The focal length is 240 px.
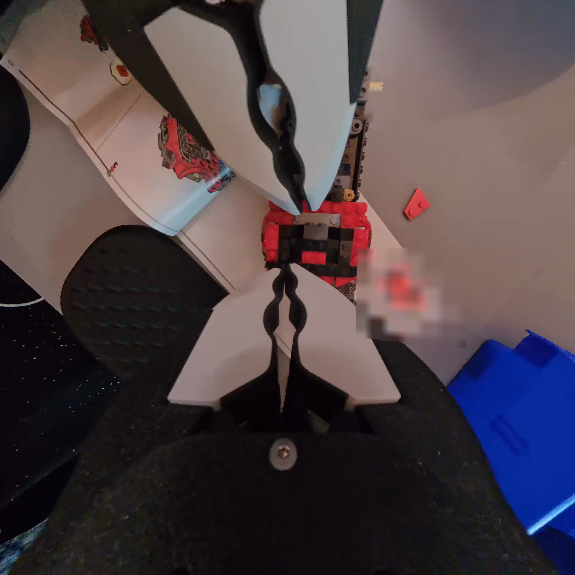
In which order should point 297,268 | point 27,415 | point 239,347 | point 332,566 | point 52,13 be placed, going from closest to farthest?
point 332,566 → point 239,347 → point 297,268 → point 52,13 → point 27,415

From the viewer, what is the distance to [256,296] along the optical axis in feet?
0.333

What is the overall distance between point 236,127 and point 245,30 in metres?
0.028

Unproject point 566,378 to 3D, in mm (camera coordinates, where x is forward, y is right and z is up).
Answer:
(128, 148, -48)

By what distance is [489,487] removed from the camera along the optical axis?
4.8cm

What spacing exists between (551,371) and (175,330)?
0.813ft

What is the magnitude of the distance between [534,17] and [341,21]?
0.160 metres

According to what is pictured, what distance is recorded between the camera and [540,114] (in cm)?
15.0

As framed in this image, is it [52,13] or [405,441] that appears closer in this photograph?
[405,441]

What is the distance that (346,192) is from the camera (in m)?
0.155

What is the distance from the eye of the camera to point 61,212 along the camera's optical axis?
0.198m

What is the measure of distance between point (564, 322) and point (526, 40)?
189mm

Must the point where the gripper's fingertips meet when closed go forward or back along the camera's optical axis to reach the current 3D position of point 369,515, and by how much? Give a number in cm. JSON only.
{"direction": "back", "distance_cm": 10.2}

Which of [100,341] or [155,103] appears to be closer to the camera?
[155,103]

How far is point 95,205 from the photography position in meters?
0.194

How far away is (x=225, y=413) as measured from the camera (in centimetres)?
6.0

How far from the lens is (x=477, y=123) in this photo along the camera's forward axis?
155mm

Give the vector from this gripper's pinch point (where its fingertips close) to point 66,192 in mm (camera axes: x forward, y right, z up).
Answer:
(49, -176, 66)

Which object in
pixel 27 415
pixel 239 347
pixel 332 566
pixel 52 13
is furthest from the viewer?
pixel 27 415

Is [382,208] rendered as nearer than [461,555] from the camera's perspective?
No

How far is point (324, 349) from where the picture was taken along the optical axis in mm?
78

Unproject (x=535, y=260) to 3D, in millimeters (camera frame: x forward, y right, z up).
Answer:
(173, 178, 20)

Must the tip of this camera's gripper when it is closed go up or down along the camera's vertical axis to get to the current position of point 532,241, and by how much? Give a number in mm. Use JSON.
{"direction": "up", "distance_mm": 22}

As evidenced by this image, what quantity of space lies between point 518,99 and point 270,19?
0.171 m

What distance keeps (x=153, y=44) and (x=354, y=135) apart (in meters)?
0.115

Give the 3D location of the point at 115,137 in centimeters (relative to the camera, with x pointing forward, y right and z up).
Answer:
(16.6, -11.9, 10.4)

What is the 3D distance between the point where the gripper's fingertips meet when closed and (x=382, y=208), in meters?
0.090
